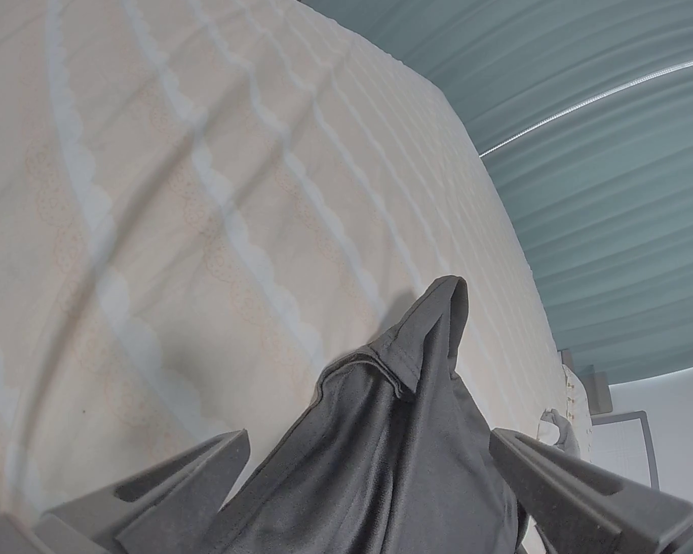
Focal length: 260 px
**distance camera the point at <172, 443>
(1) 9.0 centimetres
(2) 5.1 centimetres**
1

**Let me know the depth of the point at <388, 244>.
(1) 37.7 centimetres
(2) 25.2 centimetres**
2

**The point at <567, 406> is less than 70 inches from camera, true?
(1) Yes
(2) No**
1

